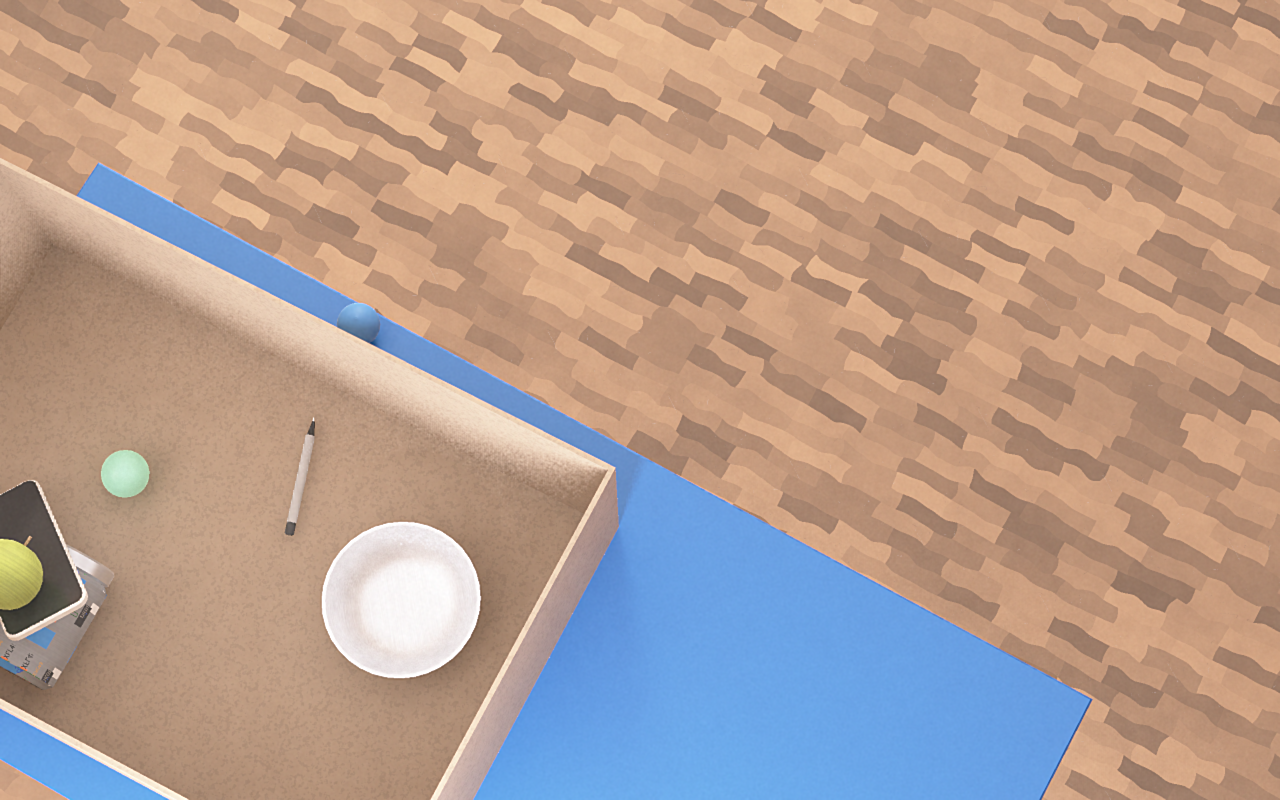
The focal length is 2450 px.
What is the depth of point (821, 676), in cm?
218.7
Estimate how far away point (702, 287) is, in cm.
319.0
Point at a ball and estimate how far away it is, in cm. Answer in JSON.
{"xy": [125, 473], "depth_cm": 219.5}
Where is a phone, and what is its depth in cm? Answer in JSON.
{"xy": [53, 556], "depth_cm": 213.4}
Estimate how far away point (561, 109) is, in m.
3.258
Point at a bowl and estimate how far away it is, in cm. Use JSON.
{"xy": [401, 600], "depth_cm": 220.0}
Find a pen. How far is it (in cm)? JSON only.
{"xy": [300, 480], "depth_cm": 222.6}
